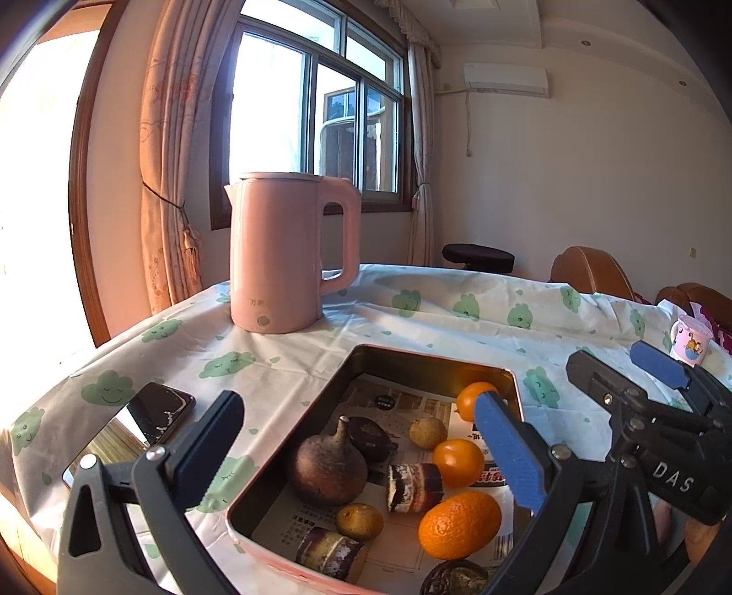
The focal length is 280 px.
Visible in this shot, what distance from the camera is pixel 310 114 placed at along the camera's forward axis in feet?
3.987

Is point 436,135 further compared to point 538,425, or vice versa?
point 436,135

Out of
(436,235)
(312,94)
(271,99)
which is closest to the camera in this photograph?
(271,99)

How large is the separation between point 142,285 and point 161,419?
2.579 ft

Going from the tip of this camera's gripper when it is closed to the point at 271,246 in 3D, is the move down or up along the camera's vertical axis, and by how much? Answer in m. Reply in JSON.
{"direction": "up", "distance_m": 0.118}

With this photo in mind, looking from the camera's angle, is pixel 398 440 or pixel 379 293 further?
pixel 379 293

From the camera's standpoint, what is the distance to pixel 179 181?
0.672 m

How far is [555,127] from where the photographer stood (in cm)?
157.3

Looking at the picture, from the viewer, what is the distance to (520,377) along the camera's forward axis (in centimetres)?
27.6

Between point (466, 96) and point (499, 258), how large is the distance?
163.1 centimetres

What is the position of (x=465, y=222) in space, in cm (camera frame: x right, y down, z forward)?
(100.1, -84.5, 238.0)

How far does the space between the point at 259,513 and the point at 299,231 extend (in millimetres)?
312

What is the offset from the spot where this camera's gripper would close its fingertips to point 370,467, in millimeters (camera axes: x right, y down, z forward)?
(9, 77, 52)

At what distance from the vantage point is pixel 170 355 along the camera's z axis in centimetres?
28.1

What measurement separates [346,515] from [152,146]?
38.48 inches

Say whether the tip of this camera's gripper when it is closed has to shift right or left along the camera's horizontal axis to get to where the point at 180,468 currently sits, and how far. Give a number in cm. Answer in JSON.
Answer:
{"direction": "left", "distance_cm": 4.8}

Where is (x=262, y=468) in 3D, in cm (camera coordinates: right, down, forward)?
(-5.1, 8.3, 12.7)

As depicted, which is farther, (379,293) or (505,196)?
(505,196)

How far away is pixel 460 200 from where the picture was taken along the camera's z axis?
2333 mm

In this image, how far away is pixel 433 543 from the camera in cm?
10.1

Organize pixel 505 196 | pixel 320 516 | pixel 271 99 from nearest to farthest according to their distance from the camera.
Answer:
pixel 320 516 → pixel 271 99 → pixel 505 196

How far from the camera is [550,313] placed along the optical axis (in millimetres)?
387

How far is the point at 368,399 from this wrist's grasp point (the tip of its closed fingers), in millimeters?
128

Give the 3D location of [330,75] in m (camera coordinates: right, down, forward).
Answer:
(-0.175, -1.489, 1.274)

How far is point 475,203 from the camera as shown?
2.265 metres

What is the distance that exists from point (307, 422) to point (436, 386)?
13.2 centimetres

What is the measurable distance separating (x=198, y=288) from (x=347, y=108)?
1.535 meters
